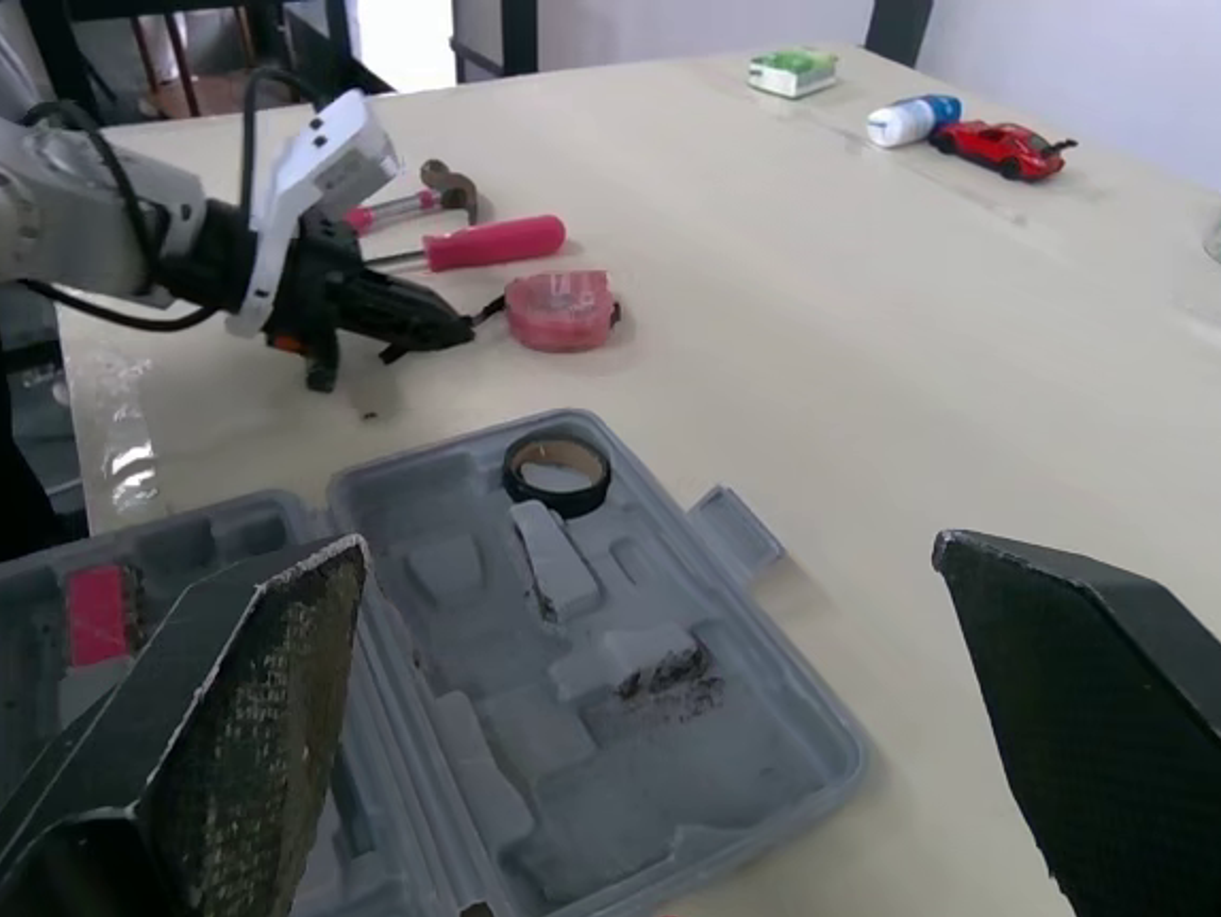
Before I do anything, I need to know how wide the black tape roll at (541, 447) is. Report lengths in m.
Approximately 0.045 metres

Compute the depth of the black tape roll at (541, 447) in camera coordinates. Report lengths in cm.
Approximately 35.9 centimetres

